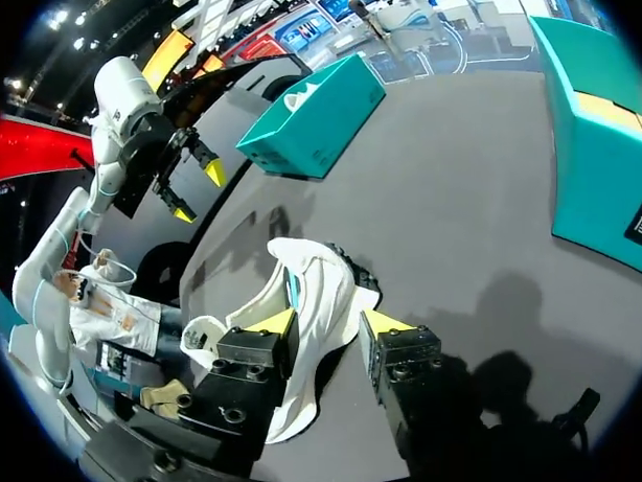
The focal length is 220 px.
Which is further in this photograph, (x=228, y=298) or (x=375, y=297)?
(x=228, y=298)

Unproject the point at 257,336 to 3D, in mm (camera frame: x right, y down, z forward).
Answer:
(-29, 43, 90)

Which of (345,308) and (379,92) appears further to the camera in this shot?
(379,92)

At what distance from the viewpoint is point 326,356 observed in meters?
0.25

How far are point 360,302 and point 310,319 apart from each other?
2.49 inches

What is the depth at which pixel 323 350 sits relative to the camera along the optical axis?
212mm

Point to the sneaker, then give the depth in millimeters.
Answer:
(308, 293), 195 millimeters

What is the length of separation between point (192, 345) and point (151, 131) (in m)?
0.28

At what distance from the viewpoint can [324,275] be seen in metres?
0.21

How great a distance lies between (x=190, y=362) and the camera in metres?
0.47

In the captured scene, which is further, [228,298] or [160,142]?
[228,298]

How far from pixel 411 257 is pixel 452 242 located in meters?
0.05

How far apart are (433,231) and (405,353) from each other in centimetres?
19.6

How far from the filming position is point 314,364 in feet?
0.67

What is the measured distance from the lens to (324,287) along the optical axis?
0.20 m

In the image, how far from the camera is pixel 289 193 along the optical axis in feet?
1.70

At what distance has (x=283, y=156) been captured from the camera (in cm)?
45.4

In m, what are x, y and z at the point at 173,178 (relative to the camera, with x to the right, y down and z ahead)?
(-1.646, -0.670, 1.987)
